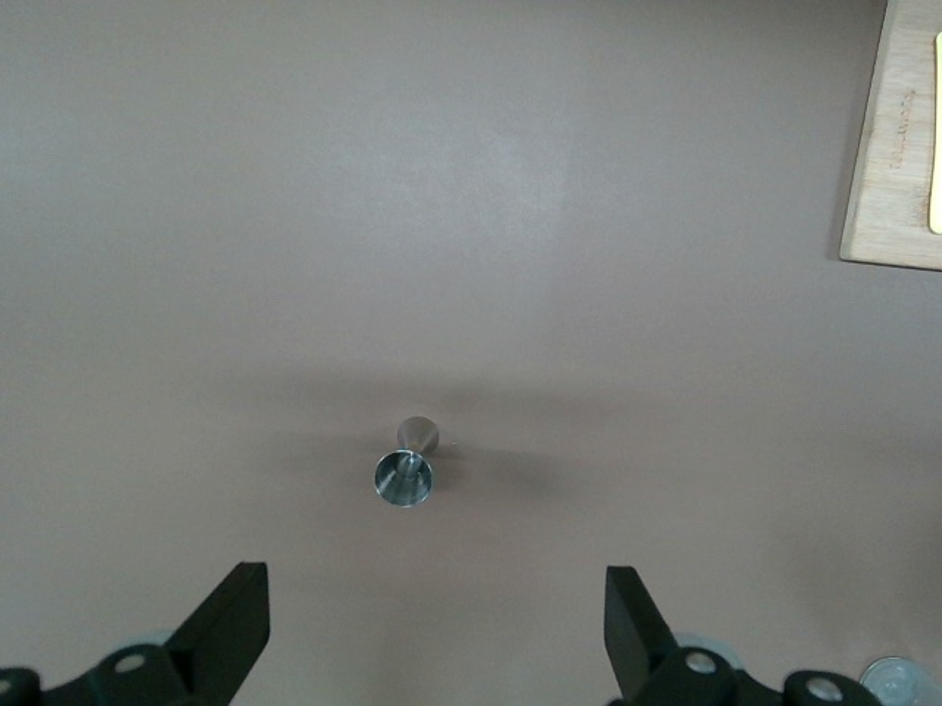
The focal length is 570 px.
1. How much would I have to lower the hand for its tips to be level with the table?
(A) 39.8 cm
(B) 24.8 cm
A
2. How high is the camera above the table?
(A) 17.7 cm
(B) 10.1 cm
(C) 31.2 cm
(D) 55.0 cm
D
